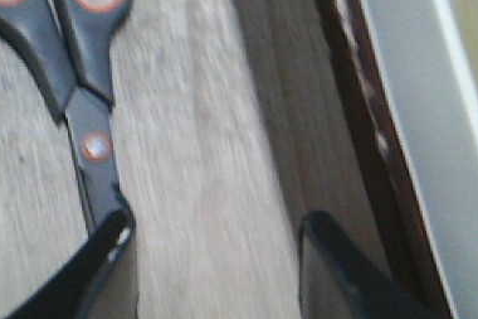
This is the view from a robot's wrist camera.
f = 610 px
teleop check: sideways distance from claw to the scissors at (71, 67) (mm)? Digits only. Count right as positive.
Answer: -60
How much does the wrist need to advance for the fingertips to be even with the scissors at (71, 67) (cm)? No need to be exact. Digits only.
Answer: 12
